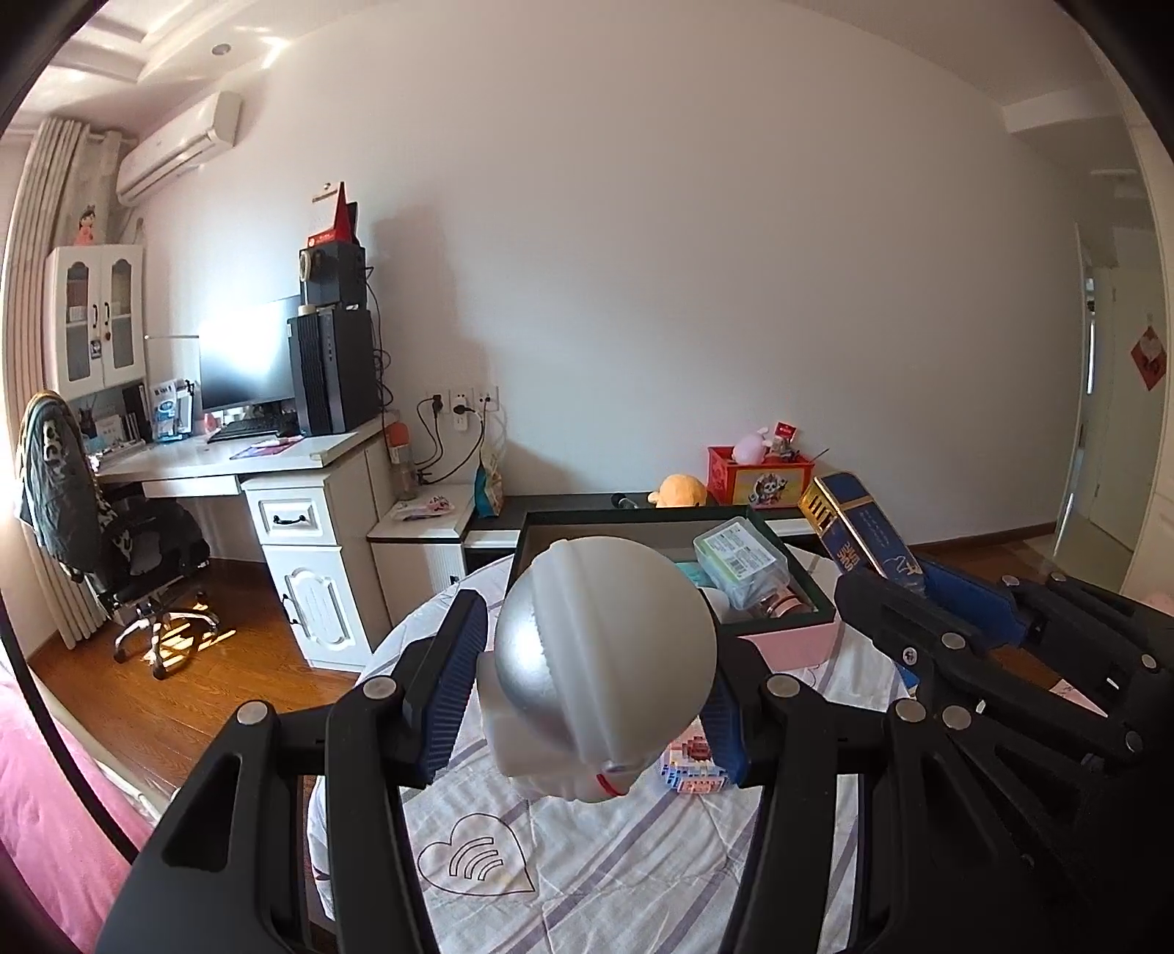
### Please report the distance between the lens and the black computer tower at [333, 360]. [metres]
1.112 m

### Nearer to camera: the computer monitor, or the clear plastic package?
the clear plastic package

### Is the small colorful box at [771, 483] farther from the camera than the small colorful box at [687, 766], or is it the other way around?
the small colorful box at [771, 483]

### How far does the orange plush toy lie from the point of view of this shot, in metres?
1.307 m

